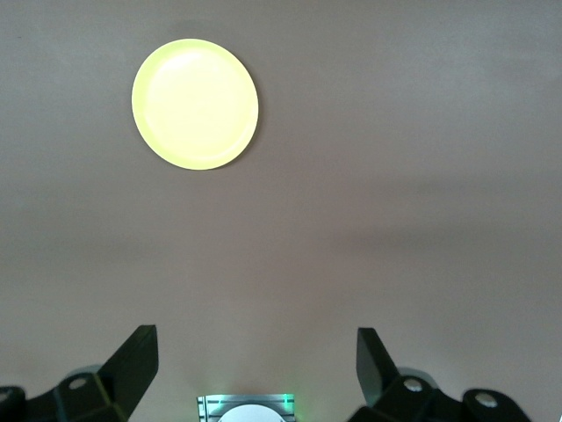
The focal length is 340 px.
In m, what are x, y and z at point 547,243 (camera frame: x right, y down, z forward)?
(0.467, 0.056, 0.594)

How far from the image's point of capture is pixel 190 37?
48.6cm

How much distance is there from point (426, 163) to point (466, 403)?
50.3 centimetres

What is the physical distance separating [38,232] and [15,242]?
45 mm

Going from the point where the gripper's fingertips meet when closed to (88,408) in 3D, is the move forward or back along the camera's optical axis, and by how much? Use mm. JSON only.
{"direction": "back", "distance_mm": 69}

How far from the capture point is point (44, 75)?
49.4 cm

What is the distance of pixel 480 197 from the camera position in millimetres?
567

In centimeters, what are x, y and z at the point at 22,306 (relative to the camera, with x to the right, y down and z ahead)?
(-46.8, 16.9, 60.4)

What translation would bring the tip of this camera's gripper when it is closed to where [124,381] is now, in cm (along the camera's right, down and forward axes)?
(-4.5, -0.1, -4.6)

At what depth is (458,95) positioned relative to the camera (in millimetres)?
518

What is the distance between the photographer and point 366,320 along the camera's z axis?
0.630 metres

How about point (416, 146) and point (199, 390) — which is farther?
point (199, 390)

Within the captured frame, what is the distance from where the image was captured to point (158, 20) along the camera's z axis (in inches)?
18.84

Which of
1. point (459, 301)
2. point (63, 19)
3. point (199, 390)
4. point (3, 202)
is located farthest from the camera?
point (199, 390)

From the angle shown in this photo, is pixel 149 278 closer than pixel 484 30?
No

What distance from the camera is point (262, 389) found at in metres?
0.670

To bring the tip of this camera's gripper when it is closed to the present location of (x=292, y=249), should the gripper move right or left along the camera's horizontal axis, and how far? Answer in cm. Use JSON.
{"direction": "right", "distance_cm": 2.7}

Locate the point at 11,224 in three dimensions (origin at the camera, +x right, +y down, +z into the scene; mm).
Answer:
(-451, 20, 559)

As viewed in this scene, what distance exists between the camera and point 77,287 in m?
0.596

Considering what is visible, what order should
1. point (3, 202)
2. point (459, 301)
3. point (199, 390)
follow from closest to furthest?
point (3, 202)
point (459, 301)
point (199, 390)

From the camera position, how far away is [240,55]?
0.494 metres

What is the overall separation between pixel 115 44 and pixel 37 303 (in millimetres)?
467

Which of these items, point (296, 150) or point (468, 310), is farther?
point (468, 310)

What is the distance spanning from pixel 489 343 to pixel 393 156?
0.422 m

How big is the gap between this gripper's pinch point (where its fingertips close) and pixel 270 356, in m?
0.530

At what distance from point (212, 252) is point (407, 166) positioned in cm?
35.3

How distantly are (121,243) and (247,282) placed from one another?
0.224 meters
